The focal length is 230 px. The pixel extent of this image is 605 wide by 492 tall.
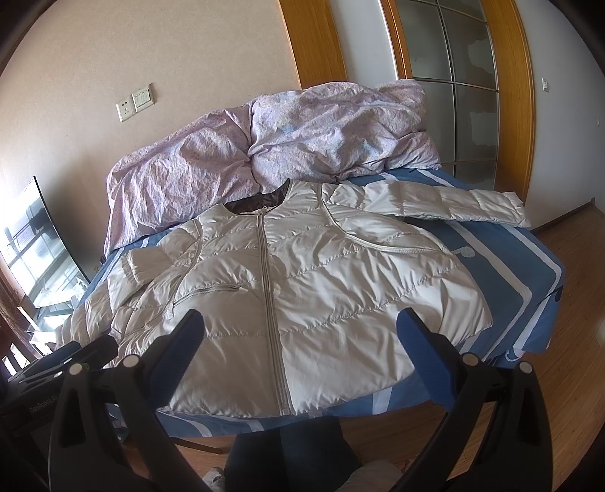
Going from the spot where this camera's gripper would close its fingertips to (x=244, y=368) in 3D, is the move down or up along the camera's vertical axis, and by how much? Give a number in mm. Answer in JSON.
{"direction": "down", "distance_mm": 92}

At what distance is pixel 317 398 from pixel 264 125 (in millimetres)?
666

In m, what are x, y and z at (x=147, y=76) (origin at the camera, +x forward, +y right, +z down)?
(0.524, -0.555, -0.615)

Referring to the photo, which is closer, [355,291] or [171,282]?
[355,291]

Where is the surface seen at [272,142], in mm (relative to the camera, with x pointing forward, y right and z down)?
(628, -84, -305)

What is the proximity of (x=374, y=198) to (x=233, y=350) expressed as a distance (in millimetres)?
401

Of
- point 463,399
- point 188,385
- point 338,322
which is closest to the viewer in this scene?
point 463,399

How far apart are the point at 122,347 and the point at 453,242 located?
0.60 m

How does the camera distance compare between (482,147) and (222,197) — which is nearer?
(222,197)

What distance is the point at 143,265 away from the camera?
1.418 feet

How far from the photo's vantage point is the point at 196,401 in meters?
0.18

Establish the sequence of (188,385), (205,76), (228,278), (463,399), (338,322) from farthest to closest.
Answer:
(205,76)
(228,278)
(338,322)
(188,385)
(463,399)

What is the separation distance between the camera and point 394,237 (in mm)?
344

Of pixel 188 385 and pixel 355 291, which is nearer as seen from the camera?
pixel 188 385

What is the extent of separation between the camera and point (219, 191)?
619 millimetres

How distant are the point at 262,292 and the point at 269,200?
33.7 cm

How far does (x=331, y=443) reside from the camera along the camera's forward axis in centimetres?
32.0

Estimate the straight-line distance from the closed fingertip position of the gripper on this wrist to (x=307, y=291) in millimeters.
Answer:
186

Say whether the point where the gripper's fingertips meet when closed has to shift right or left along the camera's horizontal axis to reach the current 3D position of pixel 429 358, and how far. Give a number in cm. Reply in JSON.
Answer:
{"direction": "right", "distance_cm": 4.9}

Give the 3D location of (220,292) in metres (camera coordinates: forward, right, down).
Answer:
(0.321, -0.118, 0.066)

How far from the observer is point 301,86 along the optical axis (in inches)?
24.88

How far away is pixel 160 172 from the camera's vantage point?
0.61m

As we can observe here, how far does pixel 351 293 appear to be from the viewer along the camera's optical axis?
0.28 meters

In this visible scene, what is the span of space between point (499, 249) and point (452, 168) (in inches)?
44.22

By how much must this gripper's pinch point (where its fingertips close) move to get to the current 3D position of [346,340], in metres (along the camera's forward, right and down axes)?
(0.104, 0.047, 0.064)

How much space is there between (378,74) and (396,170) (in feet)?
1.20

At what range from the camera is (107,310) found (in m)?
0.35
